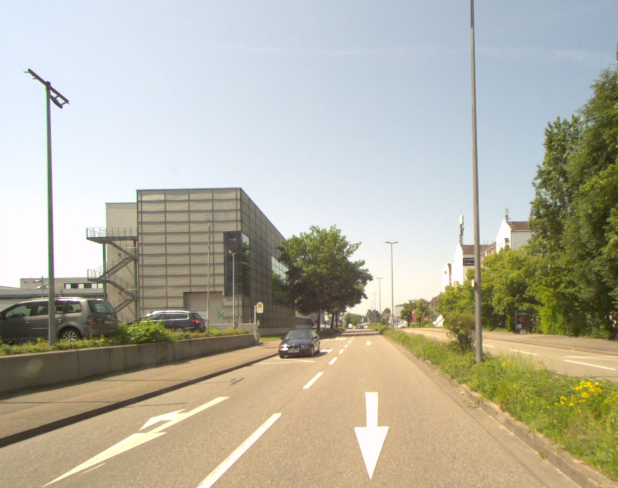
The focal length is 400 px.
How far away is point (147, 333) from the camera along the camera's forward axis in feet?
52.9

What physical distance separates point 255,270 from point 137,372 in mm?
34010

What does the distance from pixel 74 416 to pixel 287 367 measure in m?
9.04

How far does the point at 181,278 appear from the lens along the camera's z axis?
44.1 meters

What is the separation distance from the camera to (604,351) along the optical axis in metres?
17.4

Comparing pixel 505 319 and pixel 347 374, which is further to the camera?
pixel 505 319

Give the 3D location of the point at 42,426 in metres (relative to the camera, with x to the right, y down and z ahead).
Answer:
(-4.45, 3.13, 7.08)

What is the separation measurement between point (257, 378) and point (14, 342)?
7.74 m

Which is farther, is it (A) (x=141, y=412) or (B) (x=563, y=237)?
(B) (x=563, y=237)

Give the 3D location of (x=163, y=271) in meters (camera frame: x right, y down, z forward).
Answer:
(-14.55, 3.26, 44.40)

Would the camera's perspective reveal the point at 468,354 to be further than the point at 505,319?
No

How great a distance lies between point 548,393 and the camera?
5845mm

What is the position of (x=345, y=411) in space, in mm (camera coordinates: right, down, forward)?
(696, 3143, 7176)

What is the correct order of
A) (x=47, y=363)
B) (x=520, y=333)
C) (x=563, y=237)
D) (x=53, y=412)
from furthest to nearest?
(x=520, y=333)
(x=563, y=237)
(x=47, y=363)
(x=53, y=412)

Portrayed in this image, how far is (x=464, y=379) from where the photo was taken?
8742 millimetres

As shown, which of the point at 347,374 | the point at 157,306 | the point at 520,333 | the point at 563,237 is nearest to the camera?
the point at 347,374

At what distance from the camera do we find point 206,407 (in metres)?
8.50

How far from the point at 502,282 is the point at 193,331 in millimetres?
33647

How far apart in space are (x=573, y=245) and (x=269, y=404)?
863 inches

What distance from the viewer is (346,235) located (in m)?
51.7

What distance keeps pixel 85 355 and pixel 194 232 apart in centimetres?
3327

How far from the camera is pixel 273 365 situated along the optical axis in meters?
17.1

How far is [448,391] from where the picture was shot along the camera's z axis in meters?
8.47
